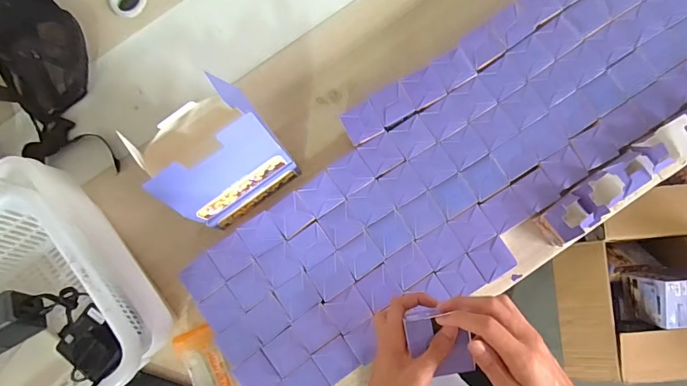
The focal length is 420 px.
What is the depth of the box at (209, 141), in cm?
66.1
